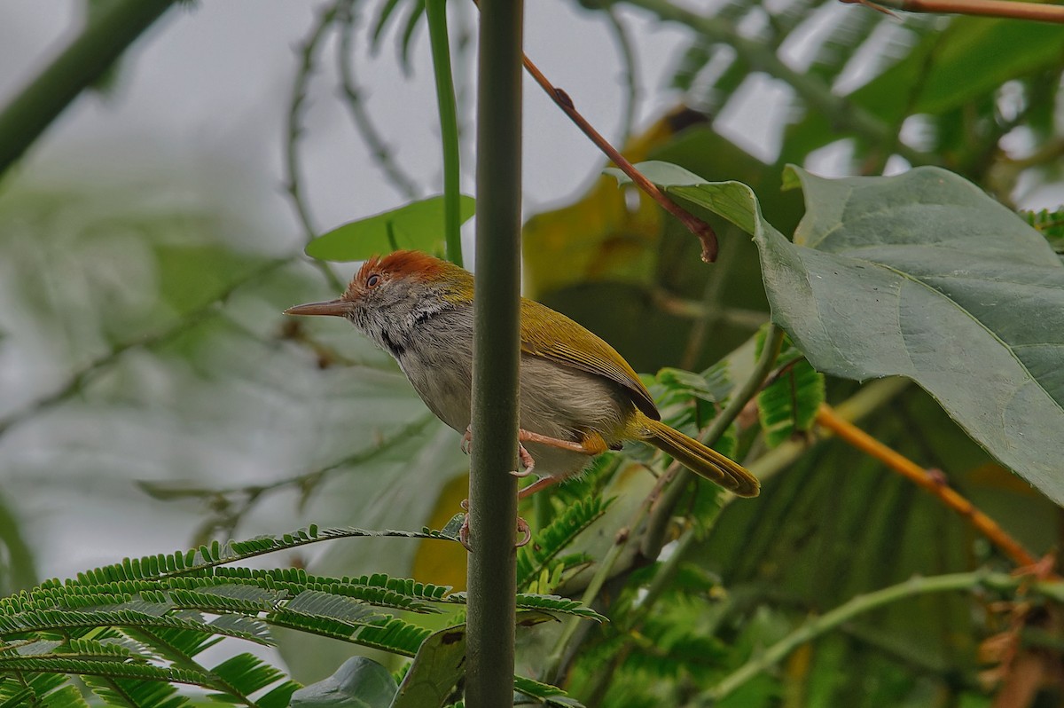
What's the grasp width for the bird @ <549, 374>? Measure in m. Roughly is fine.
0.04 m
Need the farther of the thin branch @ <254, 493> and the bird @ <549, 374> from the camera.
the thin branch
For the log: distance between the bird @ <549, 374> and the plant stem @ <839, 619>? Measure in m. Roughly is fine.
0.10 m
